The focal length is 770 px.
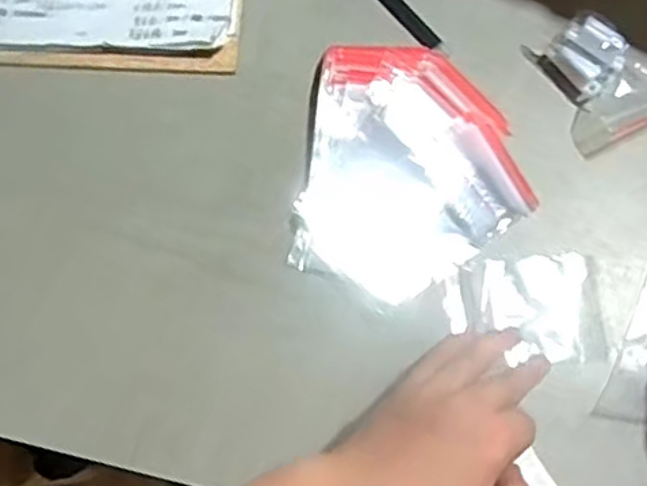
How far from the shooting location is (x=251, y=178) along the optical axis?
1.676 ft

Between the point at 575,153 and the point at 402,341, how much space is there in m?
0.175

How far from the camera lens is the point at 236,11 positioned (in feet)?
1.746

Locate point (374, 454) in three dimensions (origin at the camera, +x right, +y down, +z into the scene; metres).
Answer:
(0.025, 0.102, 0.374)

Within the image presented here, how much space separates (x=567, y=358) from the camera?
0.469m

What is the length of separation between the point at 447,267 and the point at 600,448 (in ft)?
0.466

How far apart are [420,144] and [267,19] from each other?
14.7 centimetres

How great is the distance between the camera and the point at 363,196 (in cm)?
49.3

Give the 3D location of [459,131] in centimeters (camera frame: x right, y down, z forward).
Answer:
(8.8, -7.2, 49.0)

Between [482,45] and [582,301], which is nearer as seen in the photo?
[582,301]

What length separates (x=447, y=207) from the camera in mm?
489

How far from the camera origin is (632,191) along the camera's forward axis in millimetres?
502

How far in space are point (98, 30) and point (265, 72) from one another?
11.7 centimetres

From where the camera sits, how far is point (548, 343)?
0.472 m

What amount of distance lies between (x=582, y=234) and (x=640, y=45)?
15.2 cm

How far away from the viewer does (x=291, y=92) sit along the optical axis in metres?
0.521

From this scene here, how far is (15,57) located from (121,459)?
27.6 cm

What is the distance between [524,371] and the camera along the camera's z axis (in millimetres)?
459

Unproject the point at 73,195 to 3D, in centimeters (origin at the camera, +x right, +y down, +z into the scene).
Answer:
(-16.6, -3.2, 52.5)
